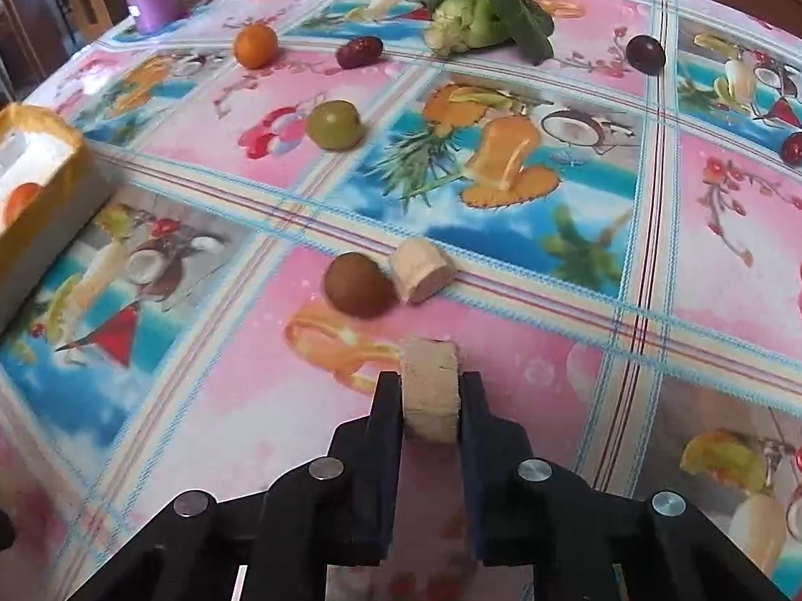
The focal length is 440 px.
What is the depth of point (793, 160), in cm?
18.7
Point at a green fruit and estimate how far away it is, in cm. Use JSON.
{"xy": [333, 124], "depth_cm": 19.0}
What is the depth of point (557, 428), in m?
0.12
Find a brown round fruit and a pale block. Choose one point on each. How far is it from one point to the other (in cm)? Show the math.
Brown round fruit: pixel (357, 282), depth ≈ 13.6 cm
Pale block: pixel (430, 391), depth ≈ 10.7 cm
Gap in the image plane ≈ 3.4 cm
Depth gap = 13.6 - 10.7 = 2.9 cm
Straight-line distance = sqrt(gap in the image plane^2 + depth gap^2) = sqrt(3.4^2 + 2.9^2) = 4.5 cm
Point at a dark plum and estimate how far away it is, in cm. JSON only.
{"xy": [644, 54], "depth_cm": 23.2}
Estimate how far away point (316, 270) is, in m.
0.16
